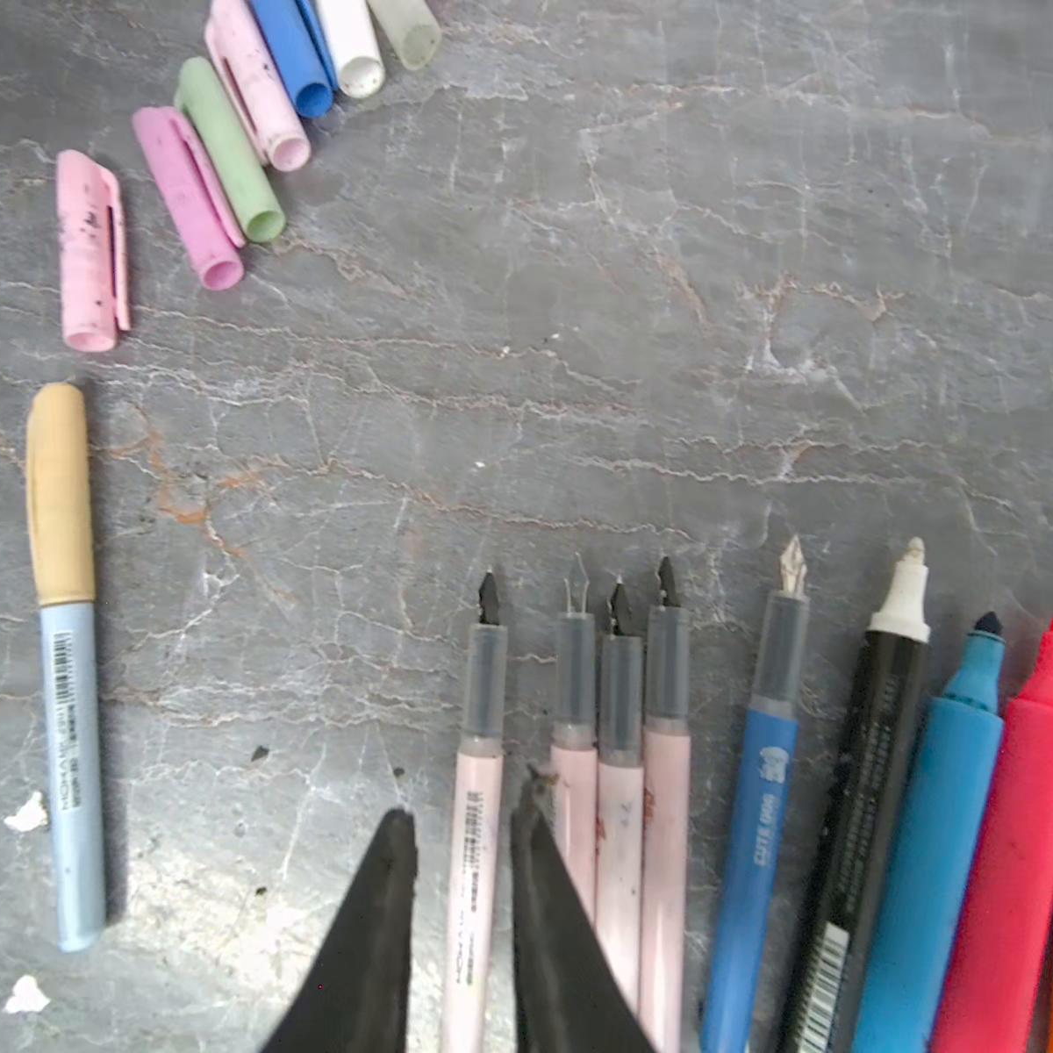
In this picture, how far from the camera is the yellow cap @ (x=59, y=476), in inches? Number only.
6.6
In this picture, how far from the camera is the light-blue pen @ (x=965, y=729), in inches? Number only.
5.9
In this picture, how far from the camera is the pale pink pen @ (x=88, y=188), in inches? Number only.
7.2
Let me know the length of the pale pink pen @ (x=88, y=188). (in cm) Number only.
6.0
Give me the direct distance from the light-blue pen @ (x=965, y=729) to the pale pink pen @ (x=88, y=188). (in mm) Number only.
284
